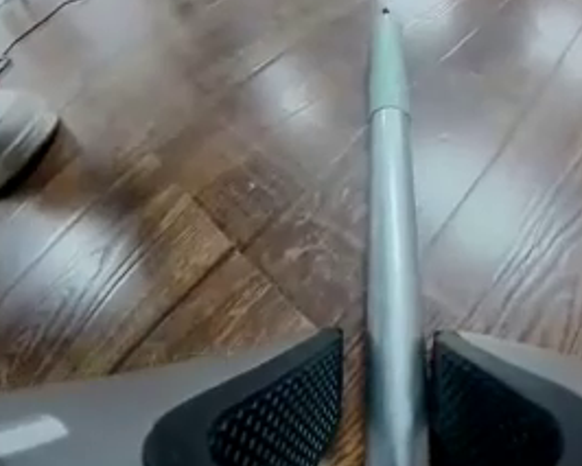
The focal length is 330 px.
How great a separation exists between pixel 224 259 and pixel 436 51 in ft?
0.574

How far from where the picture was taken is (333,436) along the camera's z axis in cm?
10.4

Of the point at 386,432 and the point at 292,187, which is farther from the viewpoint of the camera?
the point at 292,187

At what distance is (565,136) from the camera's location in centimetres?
11.8

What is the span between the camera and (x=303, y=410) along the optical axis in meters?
0.098

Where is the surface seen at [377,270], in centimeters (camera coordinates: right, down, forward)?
(3.3, 1.5, 12.7)

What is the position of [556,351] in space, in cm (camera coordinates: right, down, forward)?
(8.8, 4.6, 8.9)

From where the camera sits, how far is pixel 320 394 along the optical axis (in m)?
0.106

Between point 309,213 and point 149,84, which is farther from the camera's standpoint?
point 149,84

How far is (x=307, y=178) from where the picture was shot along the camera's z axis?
6.24 inches

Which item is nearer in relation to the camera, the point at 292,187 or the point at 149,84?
the point at 292,187

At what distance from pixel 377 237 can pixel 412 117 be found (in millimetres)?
72

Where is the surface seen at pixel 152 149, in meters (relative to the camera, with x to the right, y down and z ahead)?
(-0.091, -0.050, 0.210)

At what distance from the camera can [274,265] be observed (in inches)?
5.65

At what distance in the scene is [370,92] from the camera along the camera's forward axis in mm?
168

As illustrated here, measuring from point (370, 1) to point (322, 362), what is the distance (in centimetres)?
26.9

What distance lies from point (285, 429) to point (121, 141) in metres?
0.214

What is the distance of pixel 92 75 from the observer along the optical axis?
1.024 ft

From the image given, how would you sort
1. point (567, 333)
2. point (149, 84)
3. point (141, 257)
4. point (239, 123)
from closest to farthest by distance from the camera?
point (567, 333), point (141, 257), point (239, 123), point (149, 84)

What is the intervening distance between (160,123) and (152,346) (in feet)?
0.480

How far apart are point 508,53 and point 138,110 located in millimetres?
267

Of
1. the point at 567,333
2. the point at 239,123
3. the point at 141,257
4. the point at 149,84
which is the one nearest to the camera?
the point at 567,333

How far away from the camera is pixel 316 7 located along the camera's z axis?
245mm
